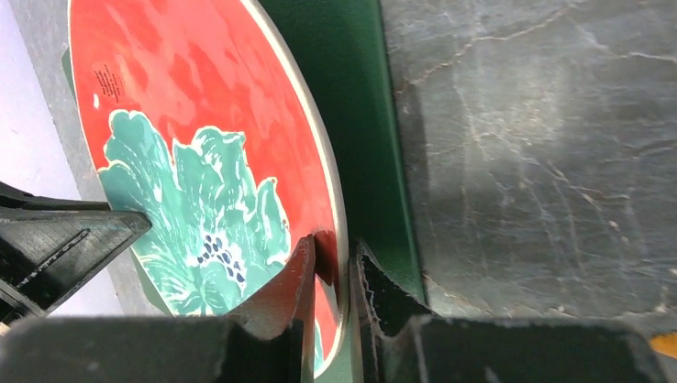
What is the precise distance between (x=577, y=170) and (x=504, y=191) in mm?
19

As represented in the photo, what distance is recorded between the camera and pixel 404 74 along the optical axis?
0.120 meters

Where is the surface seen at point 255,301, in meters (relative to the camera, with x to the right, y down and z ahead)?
(-0.018, 0.024, 0.086)

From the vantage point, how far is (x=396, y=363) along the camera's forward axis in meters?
0.044

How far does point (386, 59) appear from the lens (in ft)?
0.403

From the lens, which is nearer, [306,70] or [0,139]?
[306,70]

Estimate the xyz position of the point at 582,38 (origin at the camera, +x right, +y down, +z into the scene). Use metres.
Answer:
(0.052, -0.033, 0.085)

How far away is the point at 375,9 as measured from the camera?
0.394 feet

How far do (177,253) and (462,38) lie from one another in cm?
21.7

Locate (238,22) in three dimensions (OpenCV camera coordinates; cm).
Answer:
(-3.6, -6.1, 14.4)

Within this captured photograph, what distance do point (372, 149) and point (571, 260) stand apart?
0.069 meters

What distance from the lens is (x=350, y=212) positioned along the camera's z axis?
0.157 m

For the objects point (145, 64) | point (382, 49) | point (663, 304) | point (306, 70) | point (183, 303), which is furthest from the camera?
point (183, 303)

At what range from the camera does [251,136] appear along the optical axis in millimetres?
170

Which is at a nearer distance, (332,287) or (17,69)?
(332,287)

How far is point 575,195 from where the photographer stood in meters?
0.095

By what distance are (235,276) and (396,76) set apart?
0.151 meters

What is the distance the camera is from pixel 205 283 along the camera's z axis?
0.247m

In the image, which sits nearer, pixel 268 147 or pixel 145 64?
pixel 268 147

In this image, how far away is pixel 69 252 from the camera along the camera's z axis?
248mm

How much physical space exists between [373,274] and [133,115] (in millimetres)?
192

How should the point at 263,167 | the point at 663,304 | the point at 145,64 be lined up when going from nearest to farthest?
the point at 663,304 < the point at 263,167 < the point at 145,64

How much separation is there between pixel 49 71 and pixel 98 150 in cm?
34.8
